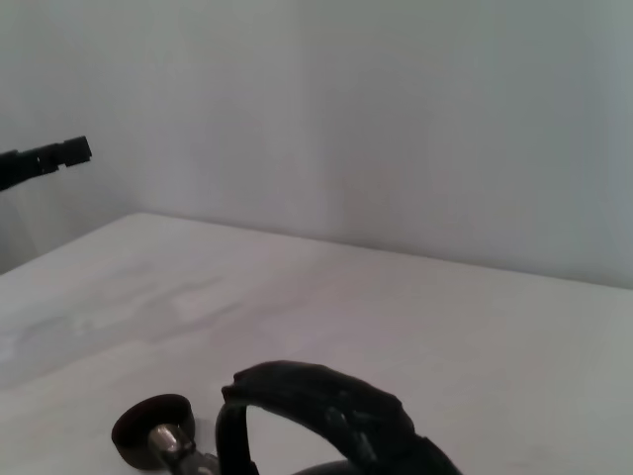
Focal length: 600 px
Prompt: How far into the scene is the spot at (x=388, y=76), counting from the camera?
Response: About 52.9 cm.

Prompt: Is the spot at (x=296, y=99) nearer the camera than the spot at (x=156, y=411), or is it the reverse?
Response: The spot at (x=156, y=411).

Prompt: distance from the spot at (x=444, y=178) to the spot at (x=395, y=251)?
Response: About 11.2 cm.

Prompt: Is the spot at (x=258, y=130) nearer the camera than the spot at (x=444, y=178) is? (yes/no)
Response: No.

